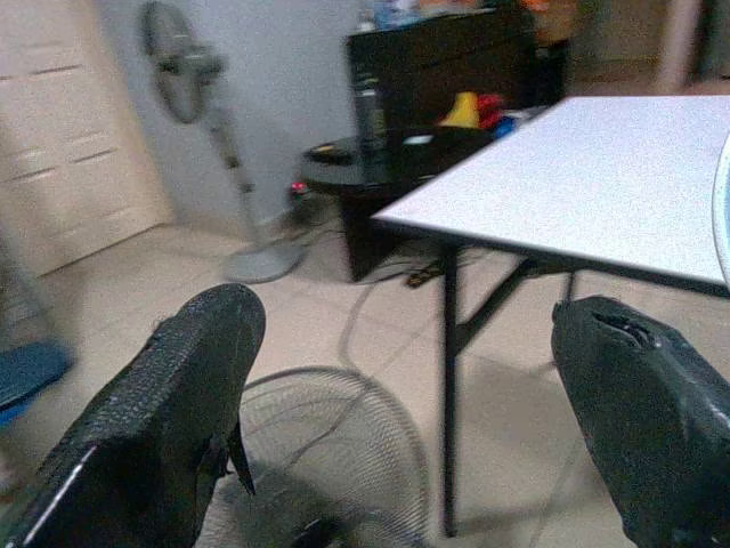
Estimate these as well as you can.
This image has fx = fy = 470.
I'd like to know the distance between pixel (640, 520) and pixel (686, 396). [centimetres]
2.1 cm

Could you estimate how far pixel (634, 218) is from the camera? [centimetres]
48.2 cm

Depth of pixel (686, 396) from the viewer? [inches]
2.5 in

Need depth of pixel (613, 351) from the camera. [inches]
3.0 in

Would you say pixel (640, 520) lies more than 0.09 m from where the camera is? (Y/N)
N

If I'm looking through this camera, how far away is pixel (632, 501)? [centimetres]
7.2 cm

